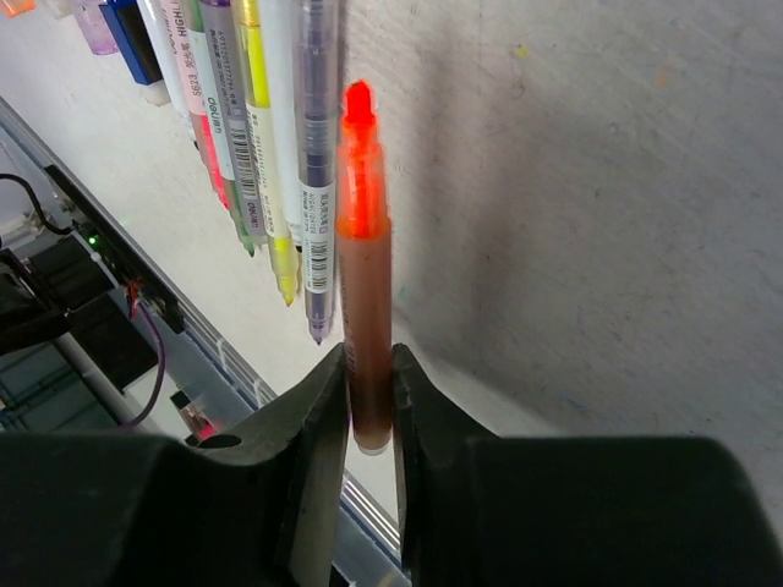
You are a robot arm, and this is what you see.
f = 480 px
[request] does the pen at [362, 214] fall within 6 cm of gripper tips
[reply] No
